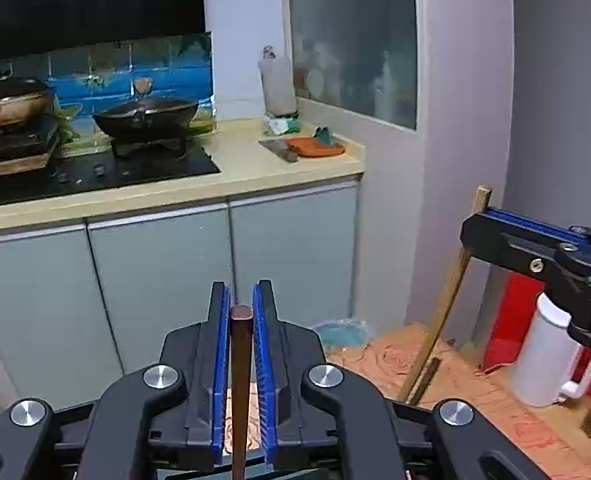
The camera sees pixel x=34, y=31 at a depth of 102.1cm.
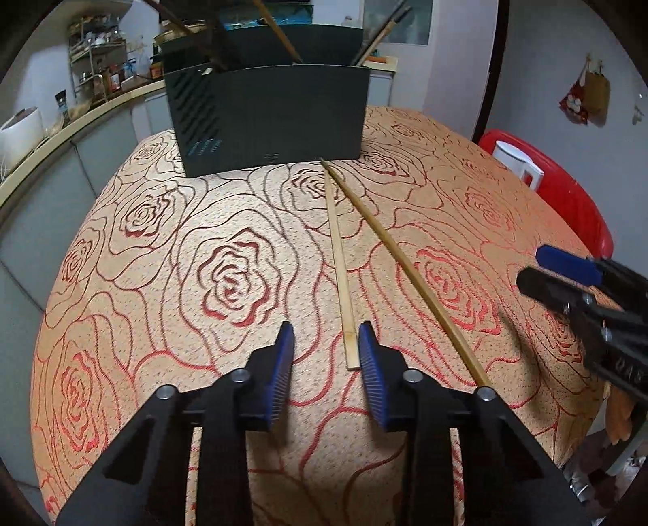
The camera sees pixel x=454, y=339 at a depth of 13.0cm.
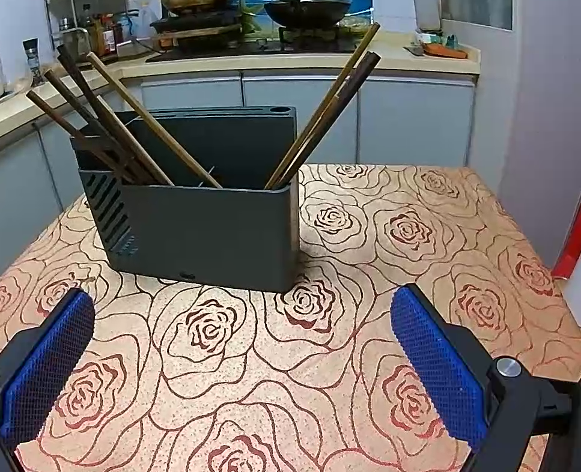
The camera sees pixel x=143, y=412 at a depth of 24.7cm.
